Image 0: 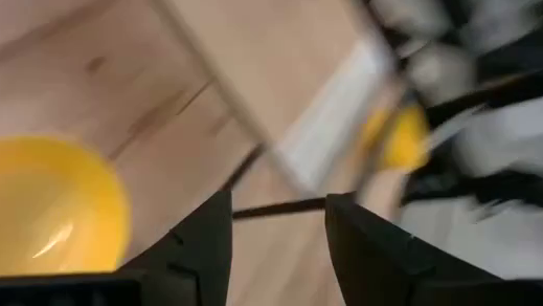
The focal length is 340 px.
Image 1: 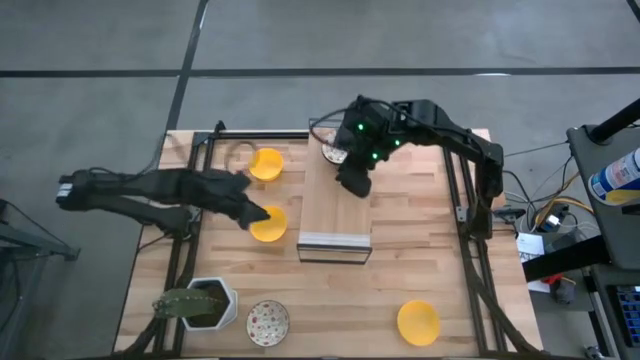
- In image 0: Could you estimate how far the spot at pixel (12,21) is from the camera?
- 9.9 inches
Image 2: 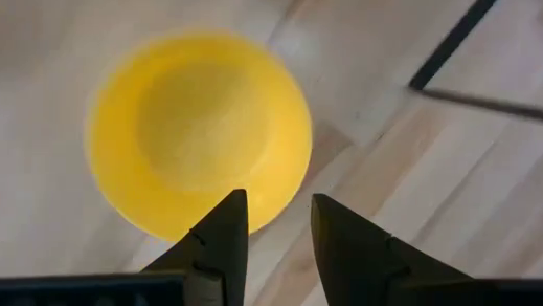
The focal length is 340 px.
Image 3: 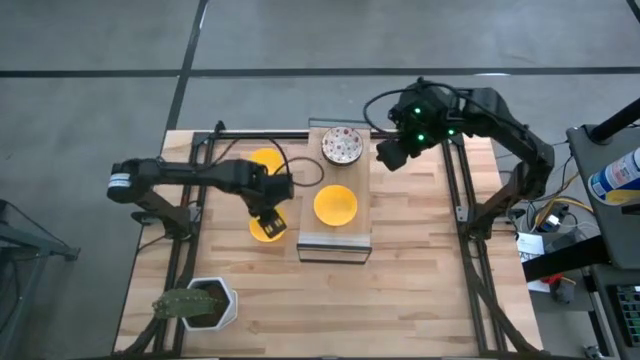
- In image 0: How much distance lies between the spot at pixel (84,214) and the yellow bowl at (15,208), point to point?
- 1.8 inches
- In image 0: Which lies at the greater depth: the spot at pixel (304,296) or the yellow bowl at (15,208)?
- The spot at pixel (304,296)
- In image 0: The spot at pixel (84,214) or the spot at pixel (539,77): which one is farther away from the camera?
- The spot at pixel (539,77)
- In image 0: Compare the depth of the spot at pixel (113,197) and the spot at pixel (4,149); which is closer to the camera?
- The spot at pixel (4,149)
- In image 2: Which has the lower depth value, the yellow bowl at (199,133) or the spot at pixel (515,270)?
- The yellow bowl at (199,133)
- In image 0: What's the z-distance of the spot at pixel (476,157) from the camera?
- 32.3 inches
